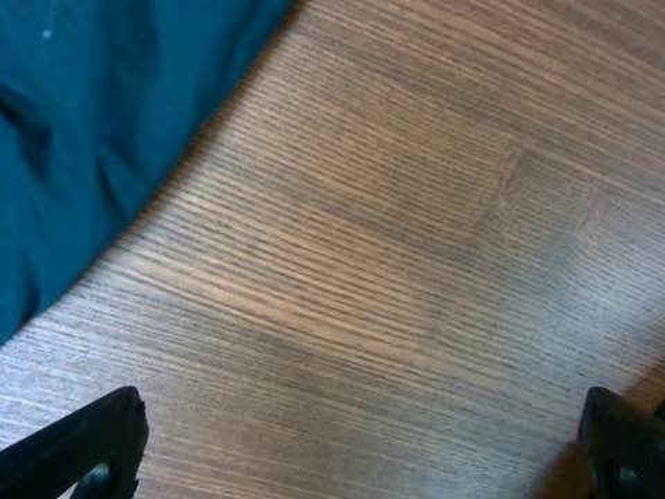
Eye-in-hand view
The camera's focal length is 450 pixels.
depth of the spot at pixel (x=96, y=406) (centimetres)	8
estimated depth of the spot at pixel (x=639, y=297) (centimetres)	18
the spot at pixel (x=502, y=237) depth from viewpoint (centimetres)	17
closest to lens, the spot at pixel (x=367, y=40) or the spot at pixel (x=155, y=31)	spot at pixel (x=155, y=31)
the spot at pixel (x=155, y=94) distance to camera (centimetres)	14
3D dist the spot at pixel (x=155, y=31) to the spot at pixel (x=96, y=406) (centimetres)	10
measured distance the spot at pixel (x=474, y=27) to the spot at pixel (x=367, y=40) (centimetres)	4
